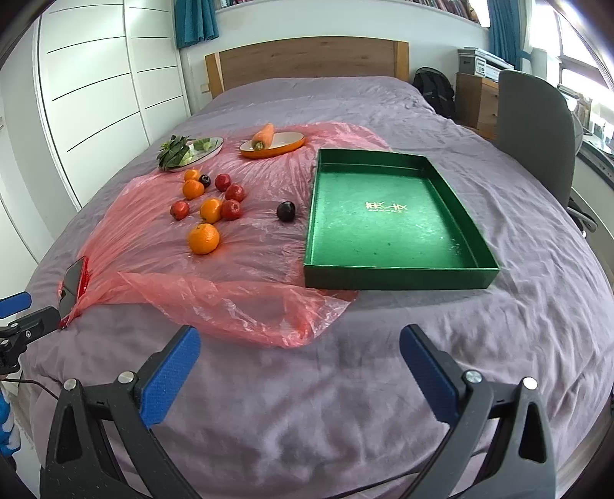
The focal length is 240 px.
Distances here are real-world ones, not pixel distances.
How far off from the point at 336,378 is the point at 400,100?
4.599 ft

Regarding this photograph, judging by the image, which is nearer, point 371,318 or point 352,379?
point 352,379

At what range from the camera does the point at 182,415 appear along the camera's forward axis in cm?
15.4

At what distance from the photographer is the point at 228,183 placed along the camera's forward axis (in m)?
0.415

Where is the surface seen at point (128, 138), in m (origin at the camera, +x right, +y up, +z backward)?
(-1.031, 0.715, -1.008)

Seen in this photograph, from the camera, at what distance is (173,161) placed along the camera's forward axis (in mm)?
528

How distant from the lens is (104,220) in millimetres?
396

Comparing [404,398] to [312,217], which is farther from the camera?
[312,217]

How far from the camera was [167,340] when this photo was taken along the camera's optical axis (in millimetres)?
207

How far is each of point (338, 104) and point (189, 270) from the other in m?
1.026

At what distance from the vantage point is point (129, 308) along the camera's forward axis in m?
0.240

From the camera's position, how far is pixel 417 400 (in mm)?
148

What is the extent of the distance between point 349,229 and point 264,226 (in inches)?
4.42

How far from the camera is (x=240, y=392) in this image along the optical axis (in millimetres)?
170

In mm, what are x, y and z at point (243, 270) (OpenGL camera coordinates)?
(-63, -14, -263)

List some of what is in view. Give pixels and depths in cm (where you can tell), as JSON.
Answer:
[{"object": "green tray", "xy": [388, 222], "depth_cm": 30.3}, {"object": "wardrobe", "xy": [96, 96]}]

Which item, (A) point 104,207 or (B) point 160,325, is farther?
(A) point 104,207

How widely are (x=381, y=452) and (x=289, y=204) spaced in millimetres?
304
